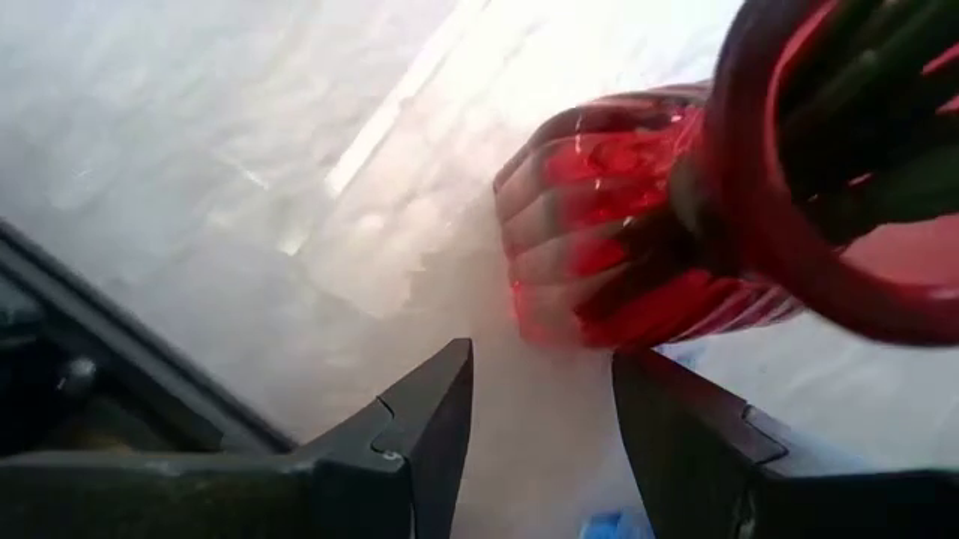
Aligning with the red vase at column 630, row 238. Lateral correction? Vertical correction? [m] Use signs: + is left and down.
-0.017, -0.031

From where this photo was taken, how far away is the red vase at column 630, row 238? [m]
0.089

